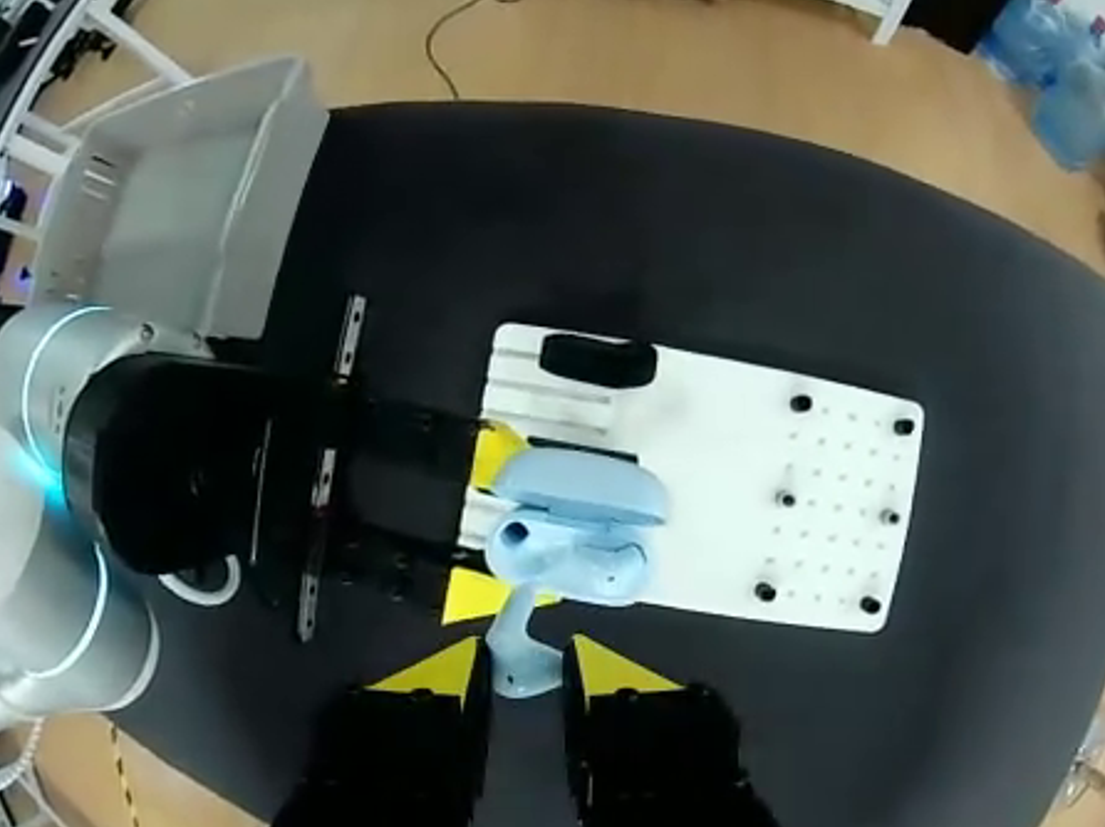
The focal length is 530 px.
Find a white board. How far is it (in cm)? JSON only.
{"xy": [786, 501], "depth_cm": 29.4}
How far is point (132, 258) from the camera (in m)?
0.397
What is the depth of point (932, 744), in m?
0.284
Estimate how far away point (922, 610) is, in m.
0.291
